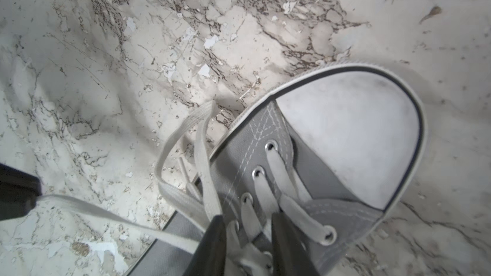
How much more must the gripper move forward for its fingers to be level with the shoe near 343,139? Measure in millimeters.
about 15 millimeters
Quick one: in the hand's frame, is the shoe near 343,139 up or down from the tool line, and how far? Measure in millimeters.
38 millimeters up
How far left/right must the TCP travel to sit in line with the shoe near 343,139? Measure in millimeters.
45 millimeters to the right
